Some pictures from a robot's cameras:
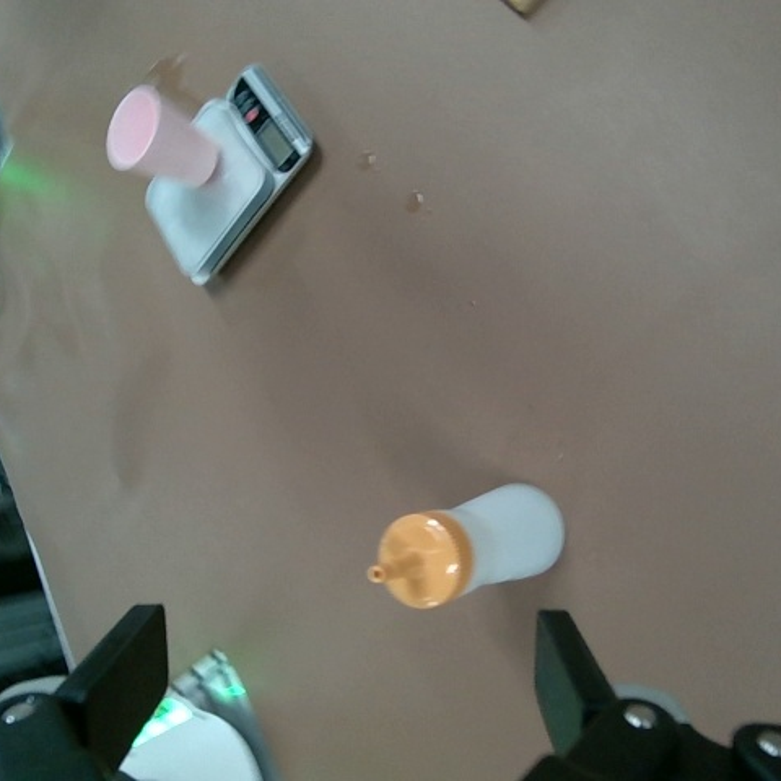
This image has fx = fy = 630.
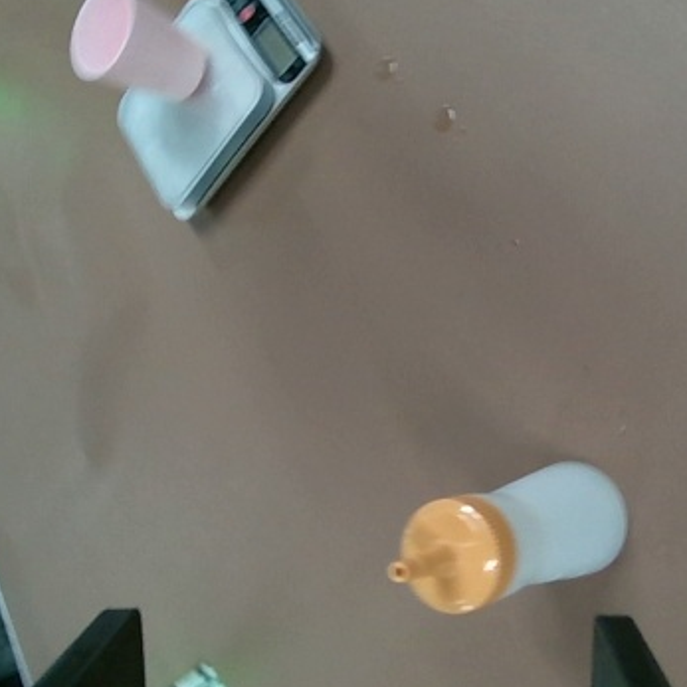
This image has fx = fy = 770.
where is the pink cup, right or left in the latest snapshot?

Left

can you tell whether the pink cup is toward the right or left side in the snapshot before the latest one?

Left

